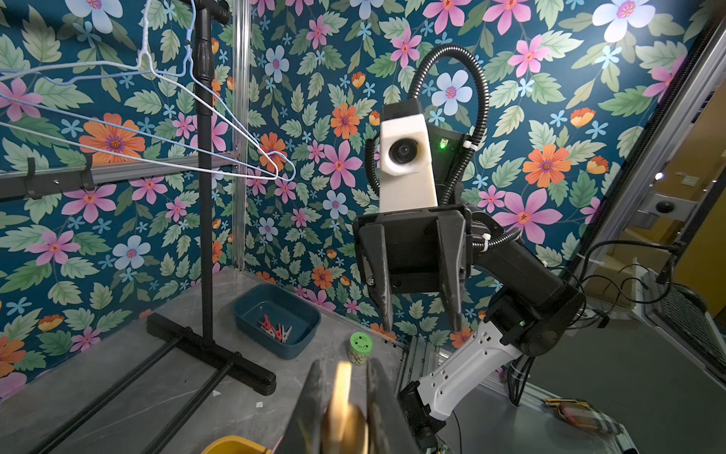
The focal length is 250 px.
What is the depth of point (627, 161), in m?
0.510
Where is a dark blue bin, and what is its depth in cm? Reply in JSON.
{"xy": [268, 300], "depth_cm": 85.9}
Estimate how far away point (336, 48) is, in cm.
65.4
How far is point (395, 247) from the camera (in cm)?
22.1
